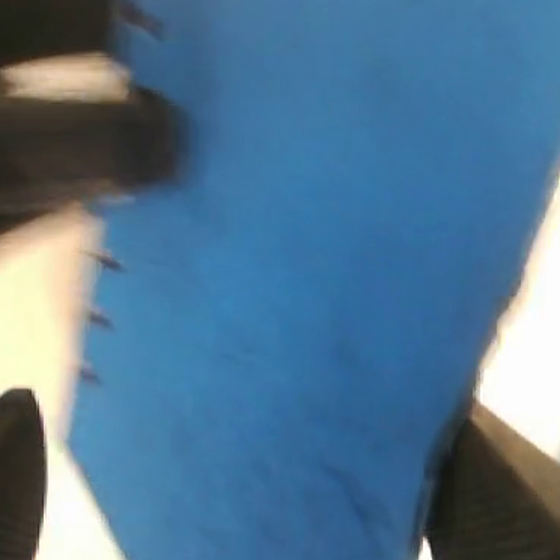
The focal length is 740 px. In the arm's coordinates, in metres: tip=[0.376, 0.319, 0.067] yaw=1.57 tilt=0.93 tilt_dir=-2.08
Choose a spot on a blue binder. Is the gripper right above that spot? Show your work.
Blue binder: pixel (377, 73)
Spot straight below the gripper: (267, 430)
Gap right in the picture: about 0.026 m
Gap up in the picture: about 0.056 m
Picture right, in the arm's axes = (cos(yaw), sin(yaw)) = (cos(1.57), sin(1.57)) = (0.001, 1.000)
Picture up, in the arm's axes = (-sin(yaw), cos(yaw)) = (-1.000, 0.001)
Move = gap right * picture right + gap up * picture up = 0.026 * (0.001, 1.000) + 0.056 * (-1.000, 0.001) = (-0.056, 0.026) m
New position = tip + move = (0.376, 0.319) + (-0.056, 0.026) = (0.320, 0.345) m
Length of the move = sqrt((-0.056)^2 + 0.026^2) = 0.062 m
Lined up (within 0.02 m)? 0.062 >= 0.02, so no
